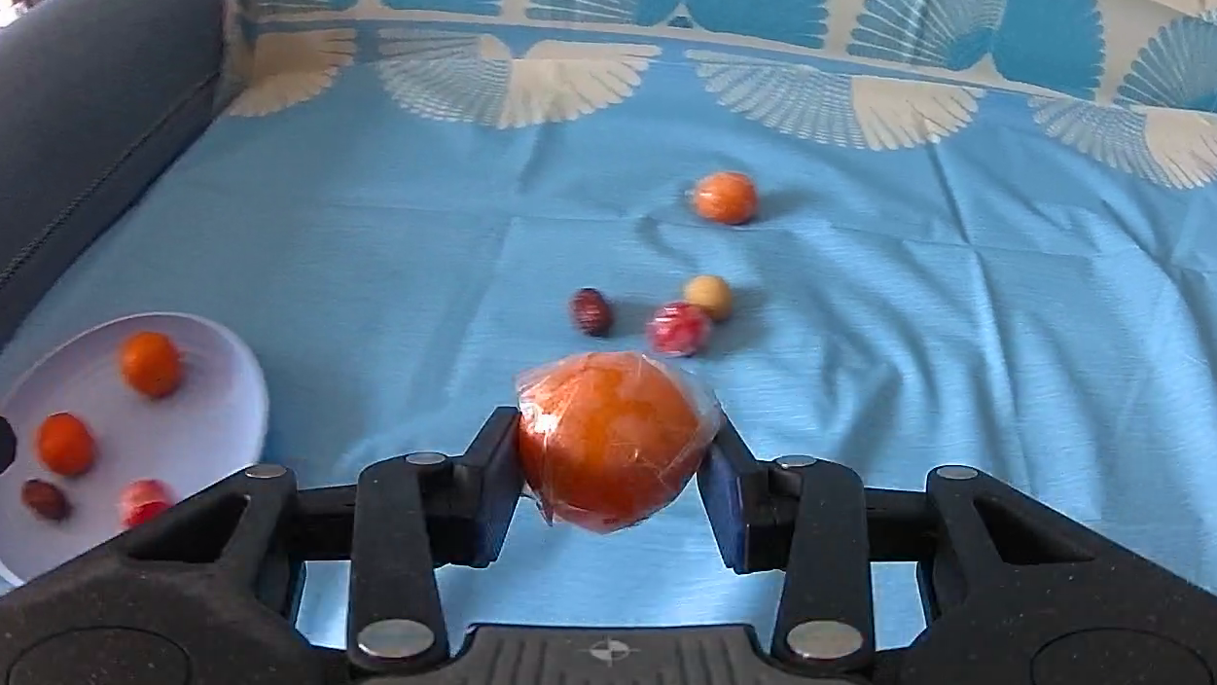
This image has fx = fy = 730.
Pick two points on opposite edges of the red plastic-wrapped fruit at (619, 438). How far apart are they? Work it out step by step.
Actual span ≈ 3.3 cm
Opposite edges: (619, 352), (619, 528)
Apparent span = 528 - 352 = 176 px
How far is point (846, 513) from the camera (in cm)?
8.2
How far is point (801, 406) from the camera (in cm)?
36.6
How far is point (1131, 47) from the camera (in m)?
0.584
